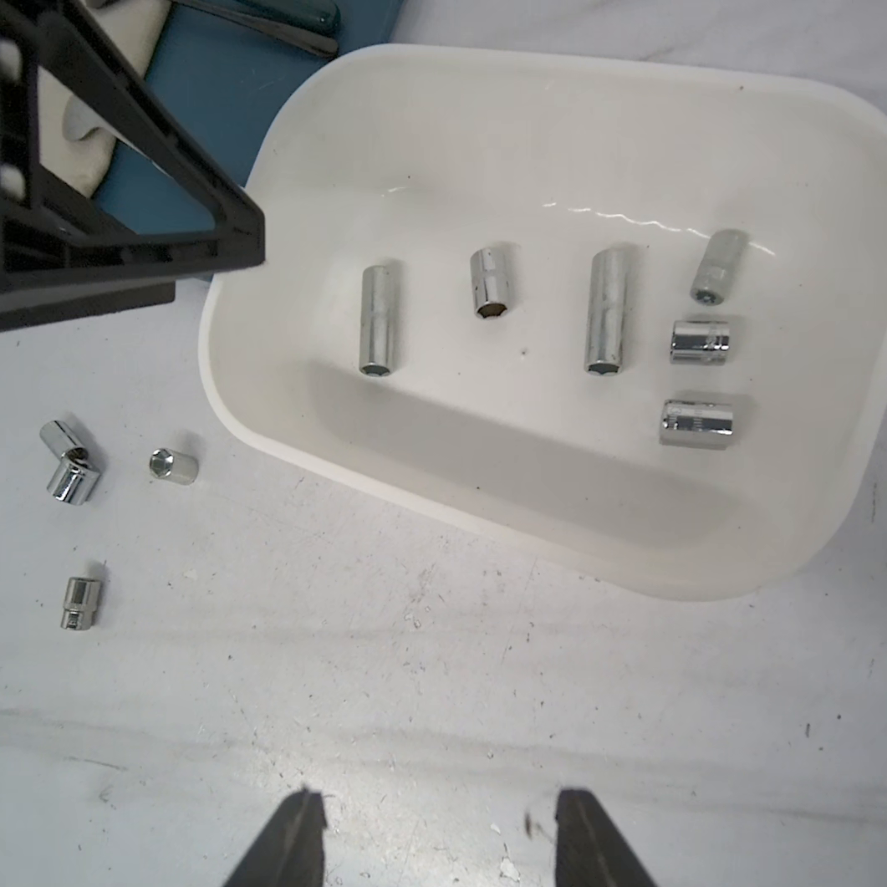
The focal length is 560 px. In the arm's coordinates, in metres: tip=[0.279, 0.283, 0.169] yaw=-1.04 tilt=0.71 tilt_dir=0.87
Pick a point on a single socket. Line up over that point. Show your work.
Single socket: at (173, 466)
Spot straight below the gripper: (543, 704)
Gap right in the picture ≈ -0.189 m
Gap up in the picture ≈ 0.105 m
Picture right, in the arm's axes = (cos(yaw), sin(yaw)) = (cos(-1.04), sin(-1.04)) = (0.506, -0.862)
Picture up, in the arm's axes = (-sin(yaw), cos(yaw)) = (0.862, 0.506)
Move = gap right * picture right + gap up * picture up = -0.189 * (0.506, -0.862) + 0.105 * (0.862, 0.506) = (-0.005, 0.216) m
Target = tip + move = (0.279, 0.283) + (-0.005, 0.216) = (0.274, 0.499) m
Distance to move = sqrt((-0.005)^2 + 0.216^2) = 0.216 m
Lined up before moving (within 0.02 m)? 0.216 >= 0.02, so no
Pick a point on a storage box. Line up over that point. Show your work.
Storage box: at (482, 468)
Spot straight below the gripper: (543, 704)
Gap right in the picture ≈ -0.024 m
Gap up in the picture ≈ 0.097 m
Picture right, in the arm's axes = (cos(yaw), sin(yaw)) = (cos(-1.04), sin(-1.04)) = (0.506, -0.862)
Picture up, in the arm's axes = (-sin(yaw), cos(yaw)) = (0.862, 0.506)
Move = gap right * picture right + gap up * picture up = -0.024 * (0.506, -0.862) + 0.097 * (0.862, 0.506) = (0.071, 0.070) m
Target = tip + move = (0.279, 0.283) + (0.071, 0.070) = (0.350, 0.353) m
Distance to move = sqrt(0.071^2 + 0.070^2) = 0.100 m
Lined up before moving (within 0.02 m)? 0.100 >= 0.02, so no
